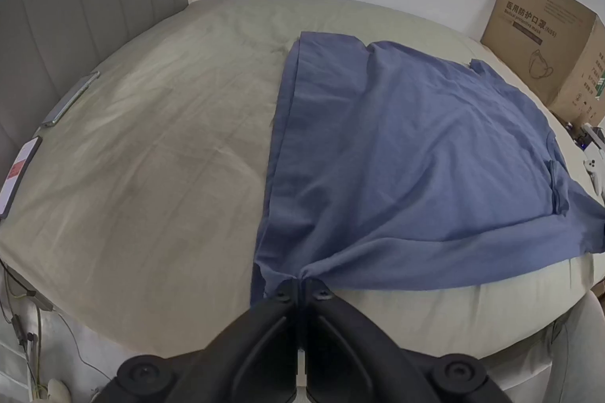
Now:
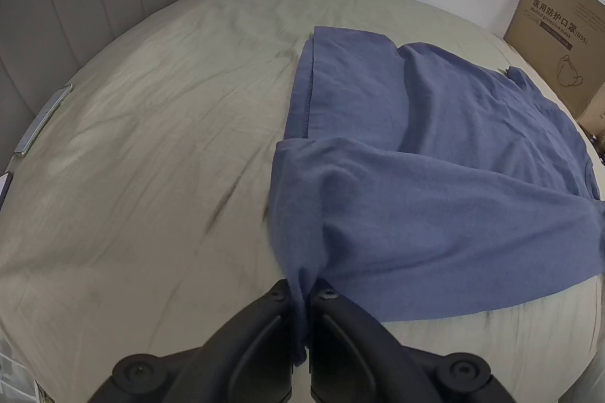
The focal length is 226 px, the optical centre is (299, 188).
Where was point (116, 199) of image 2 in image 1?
[157, 133]
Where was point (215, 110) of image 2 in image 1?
[229, 83]
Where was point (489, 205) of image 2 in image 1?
[425, 136]
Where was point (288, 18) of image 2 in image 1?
[281, 26]
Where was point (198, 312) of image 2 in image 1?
[216, 186]
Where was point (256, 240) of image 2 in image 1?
[258, 146]
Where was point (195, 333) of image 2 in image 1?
[212, 199]
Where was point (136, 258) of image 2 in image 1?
[172, 162]
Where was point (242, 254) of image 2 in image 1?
[248, 153]
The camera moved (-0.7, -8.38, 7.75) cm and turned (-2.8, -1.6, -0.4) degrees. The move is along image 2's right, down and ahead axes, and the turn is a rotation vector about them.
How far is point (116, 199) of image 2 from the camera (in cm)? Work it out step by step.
In image 1: (157, 133)
Lens distortion: too large to triangulate
Estimated depth: about 14.6 cm
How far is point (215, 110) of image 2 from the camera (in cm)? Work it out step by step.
In image 1: (229, 83)
Lens distortion: too large to triangulate
Estimated depth: about 19.7 cm
